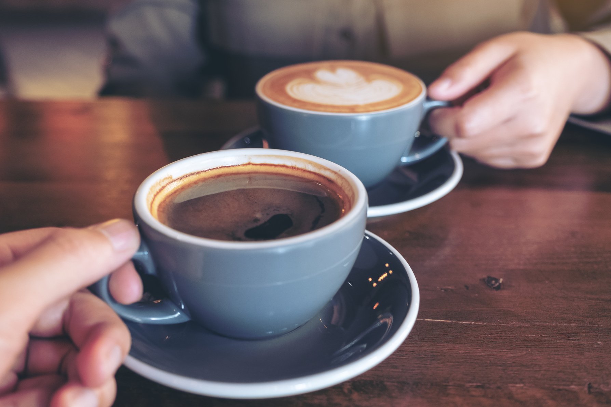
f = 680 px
straight-line distance the gray coffee cup at x=244, y=266 to point x=198, y=198 (millimeters): 68
the gray coffee cup at x=244, y=266 or point x=198, y=198 farther away: point x=198, y=198
depth of the dark blue saucer at x=296, y=351 (millimeters): 292
